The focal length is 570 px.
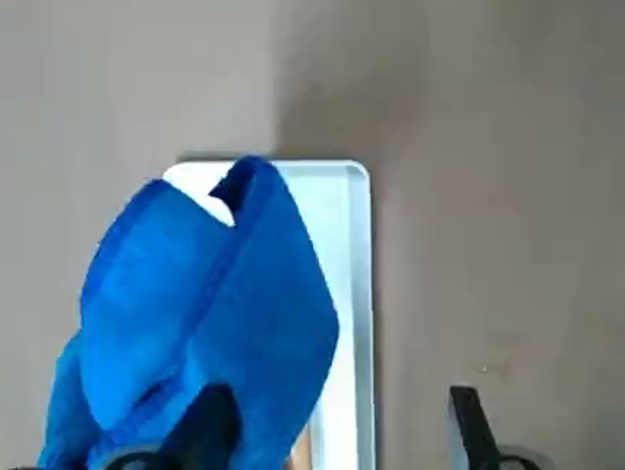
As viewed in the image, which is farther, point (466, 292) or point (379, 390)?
point (379, 390)

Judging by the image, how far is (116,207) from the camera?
1.049 feet

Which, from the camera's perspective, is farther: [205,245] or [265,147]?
[265,147]

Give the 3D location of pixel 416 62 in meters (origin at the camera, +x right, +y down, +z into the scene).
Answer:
(0.051, -0.084, 0.271)

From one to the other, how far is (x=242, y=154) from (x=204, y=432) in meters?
0.189

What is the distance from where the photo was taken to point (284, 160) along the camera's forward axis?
11.67 inches

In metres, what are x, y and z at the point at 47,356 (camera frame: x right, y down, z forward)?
(-0.157, 0.072, 0.356)

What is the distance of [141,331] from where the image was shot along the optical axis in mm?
159

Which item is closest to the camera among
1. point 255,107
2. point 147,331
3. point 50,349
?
point 147,331

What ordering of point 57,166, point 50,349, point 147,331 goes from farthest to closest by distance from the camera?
point 50,349
point 57,166
point 147,331

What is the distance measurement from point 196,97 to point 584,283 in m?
0.224

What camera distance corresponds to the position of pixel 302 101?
286 mm

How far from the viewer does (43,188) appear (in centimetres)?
32.3

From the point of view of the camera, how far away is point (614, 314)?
11.48 inches

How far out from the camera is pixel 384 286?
12.15 inches

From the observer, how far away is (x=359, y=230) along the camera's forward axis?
295mm

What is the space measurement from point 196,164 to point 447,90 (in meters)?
0.134

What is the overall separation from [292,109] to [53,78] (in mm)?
125

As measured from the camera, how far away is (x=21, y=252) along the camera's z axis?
0.338 meters

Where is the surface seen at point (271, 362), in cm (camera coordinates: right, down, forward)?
(-1.1, 3.6, 16.1)

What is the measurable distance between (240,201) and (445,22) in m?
0.156

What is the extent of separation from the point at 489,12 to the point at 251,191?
16.4 centimetres

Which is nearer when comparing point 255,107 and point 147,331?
point 147,331
